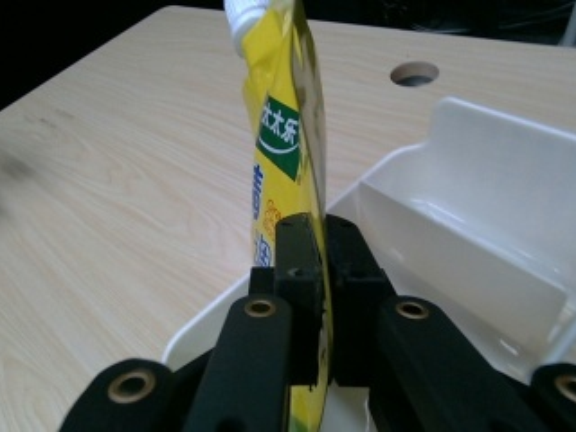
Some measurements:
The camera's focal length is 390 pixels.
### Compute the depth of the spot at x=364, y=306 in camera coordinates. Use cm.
7.6 centimetres

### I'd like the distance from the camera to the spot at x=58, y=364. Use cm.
28.3 centimetres

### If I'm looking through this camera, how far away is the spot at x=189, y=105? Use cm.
47.9 centimetres

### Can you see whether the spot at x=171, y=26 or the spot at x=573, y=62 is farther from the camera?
The spot at x=171, y=26

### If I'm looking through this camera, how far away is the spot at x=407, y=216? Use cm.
24.2 centimetres

